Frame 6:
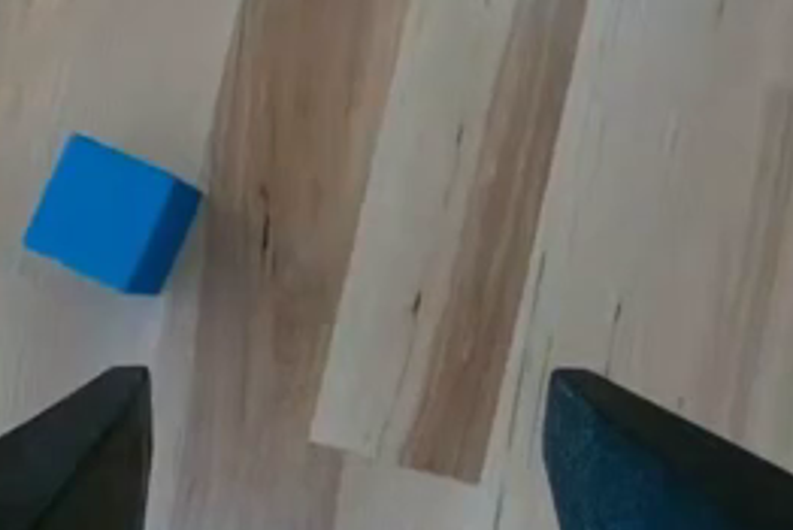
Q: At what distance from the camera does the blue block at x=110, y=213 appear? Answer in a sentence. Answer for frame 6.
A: It's roughly 23 cm from the lens.
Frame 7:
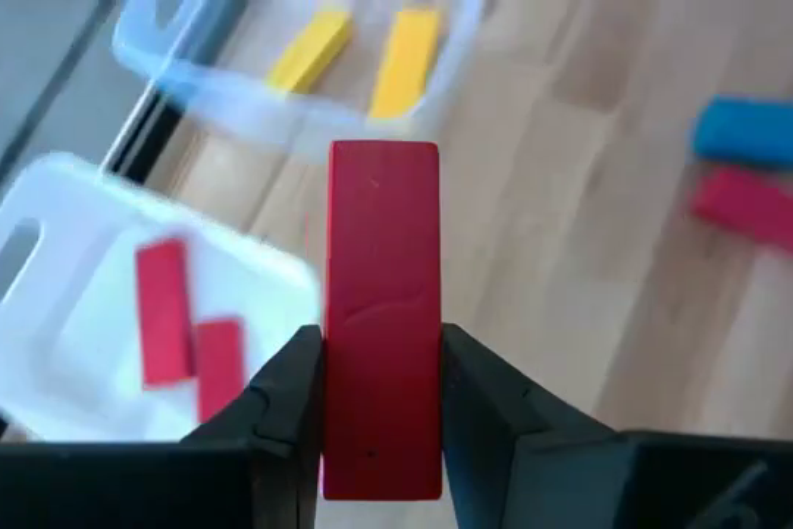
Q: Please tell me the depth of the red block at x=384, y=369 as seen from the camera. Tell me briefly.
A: Around 10 cm.
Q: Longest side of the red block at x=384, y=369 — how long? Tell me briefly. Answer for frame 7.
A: Approximately 7 cm.
